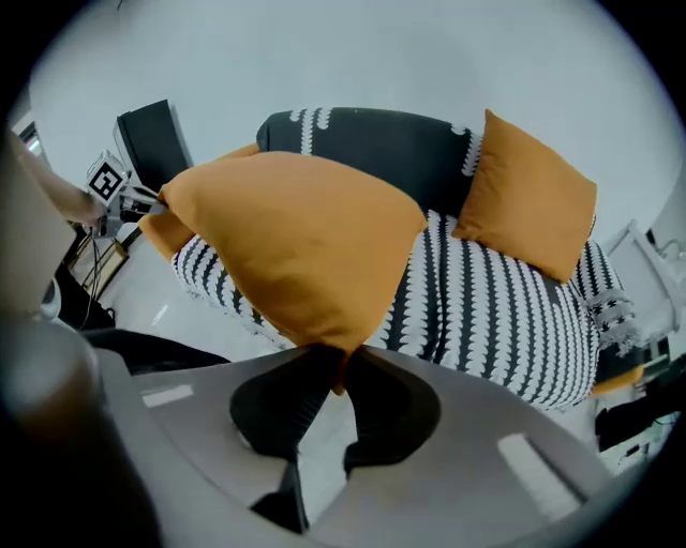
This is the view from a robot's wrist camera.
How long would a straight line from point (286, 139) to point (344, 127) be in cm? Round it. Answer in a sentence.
The real-world distance between point (286, 139) and point (344, 127) is approximately 24 centimetres.

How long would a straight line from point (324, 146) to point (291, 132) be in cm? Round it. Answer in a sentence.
The real-world distance between point (324, 146) and point (291, 132) is approximately 15 centimetres.

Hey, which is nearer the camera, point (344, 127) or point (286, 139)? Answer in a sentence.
Checking point (344, 127) against point (286, 139), the one with less depth is point (344, 127).

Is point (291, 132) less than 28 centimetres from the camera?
No.

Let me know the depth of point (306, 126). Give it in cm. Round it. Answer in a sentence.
The estimated depth of point (306, 126) from the camera is 45 centimetres.

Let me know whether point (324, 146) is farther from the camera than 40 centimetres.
Yes.

